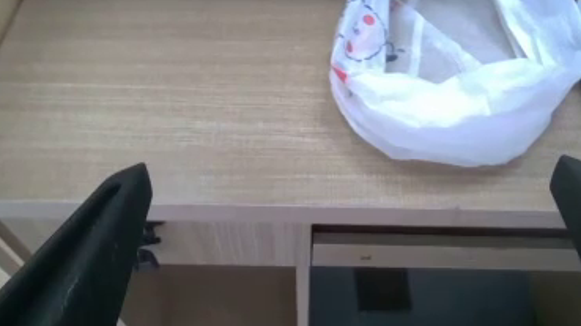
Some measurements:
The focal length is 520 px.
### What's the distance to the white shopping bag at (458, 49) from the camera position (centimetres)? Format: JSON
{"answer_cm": 53.0}

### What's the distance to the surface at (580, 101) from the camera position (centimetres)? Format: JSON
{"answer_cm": 50.0}

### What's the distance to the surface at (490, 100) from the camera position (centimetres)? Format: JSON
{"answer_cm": 39.6}

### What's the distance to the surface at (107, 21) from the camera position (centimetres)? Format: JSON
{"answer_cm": 56.6}

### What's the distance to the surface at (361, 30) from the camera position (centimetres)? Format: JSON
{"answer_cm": 49.2}

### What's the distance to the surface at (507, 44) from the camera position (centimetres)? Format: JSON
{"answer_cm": 53.6}

